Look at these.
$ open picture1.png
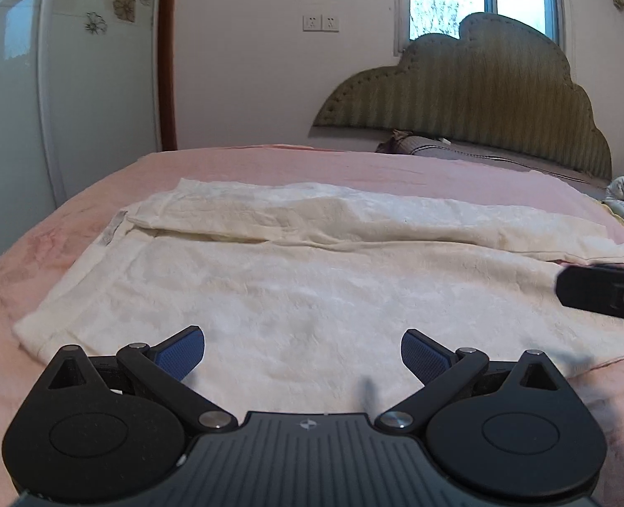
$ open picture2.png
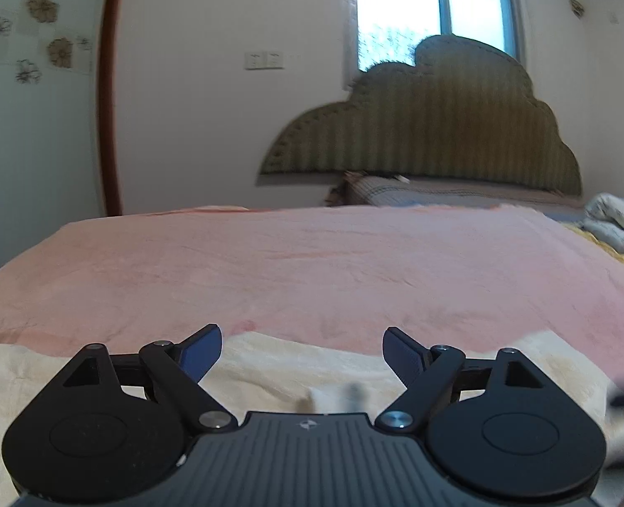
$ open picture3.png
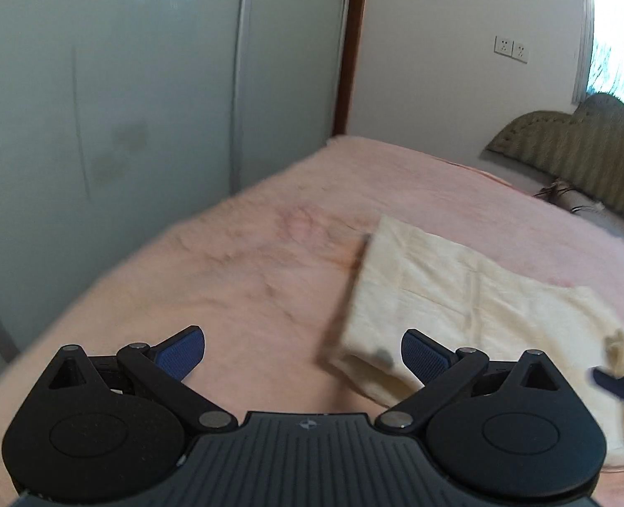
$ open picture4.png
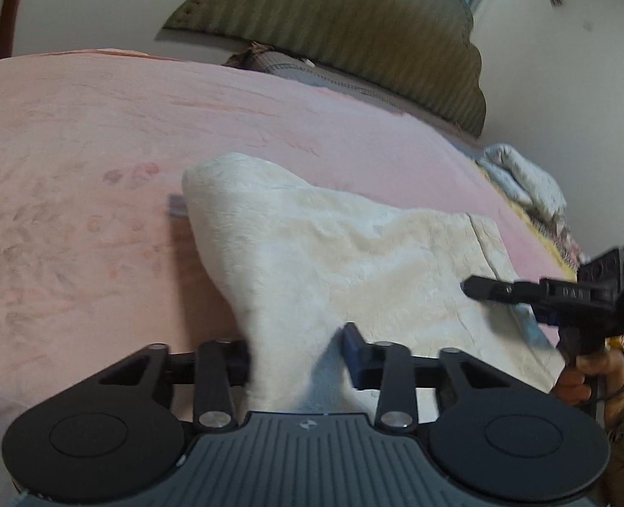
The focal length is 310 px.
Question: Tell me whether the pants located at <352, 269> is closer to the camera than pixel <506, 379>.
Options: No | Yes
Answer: No

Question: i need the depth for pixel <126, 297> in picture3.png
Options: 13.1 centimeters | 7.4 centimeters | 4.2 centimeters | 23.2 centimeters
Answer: 23.2 centimeters

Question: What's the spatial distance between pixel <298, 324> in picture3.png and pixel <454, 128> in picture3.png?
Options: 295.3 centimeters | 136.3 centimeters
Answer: 136.3 centimeters

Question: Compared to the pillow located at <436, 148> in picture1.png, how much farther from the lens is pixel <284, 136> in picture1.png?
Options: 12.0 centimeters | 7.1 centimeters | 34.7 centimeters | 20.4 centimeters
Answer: 34.7 centimeters

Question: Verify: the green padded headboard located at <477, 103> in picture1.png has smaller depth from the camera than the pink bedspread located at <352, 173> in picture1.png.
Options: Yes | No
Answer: No

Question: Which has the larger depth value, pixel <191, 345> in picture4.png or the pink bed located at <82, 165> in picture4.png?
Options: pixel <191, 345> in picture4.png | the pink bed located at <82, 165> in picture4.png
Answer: the pink bed located at <82, 165> in picture4.png

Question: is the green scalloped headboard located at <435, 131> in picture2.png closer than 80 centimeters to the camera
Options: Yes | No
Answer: No

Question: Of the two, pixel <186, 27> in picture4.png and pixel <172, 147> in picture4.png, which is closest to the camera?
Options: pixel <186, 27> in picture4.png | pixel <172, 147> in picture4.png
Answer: pixel <172, 147> in picture4.png

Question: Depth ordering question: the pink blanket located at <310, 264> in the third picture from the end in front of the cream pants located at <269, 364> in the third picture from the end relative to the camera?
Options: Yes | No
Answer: No

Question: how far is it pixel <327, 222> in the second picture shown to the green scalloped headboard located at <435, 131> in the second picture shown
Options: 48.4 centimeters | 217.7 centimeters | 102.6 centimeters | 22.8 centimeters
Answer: 102.6 centimeters

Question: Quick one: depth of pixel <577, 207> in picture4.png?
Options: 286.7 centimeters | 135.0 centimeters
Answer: 135.0 centimeters

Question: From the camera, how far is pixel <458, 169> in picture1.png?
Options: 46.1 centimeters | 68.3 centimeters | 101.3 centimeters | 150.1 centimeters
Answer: 68.3 centimeters

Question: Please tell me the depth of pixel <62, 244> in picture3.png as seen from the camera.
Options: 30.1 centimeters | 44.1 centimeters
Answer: 44.1 centimeters

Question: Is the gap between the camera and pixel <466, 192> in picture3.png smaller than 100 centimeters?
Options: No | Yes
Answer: Yes

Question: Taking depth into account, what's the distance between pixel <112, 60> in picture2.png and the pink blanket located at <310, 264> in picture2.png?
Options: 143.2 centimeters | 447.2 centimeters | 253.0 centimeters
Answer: 143.2 centimeters

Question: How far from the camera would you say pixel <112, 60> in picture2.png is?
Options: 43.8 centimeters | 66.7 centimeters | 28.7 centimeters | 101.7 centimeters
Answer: 101.7 centimeters

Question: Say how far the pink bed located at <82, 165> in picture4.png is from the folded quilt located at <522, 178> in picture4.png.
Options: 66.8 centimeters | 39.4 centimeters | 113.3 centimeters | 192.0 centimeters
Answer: 113.3 centimeters

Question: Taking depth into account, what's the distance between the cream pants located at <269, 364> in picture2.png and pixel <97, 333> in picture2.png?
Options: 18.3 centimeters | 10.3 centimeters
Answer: 18.3 centimeters

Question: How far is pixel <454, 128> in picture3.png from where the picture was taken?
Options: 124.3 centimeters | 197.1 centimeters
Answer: 124.3 centimeters

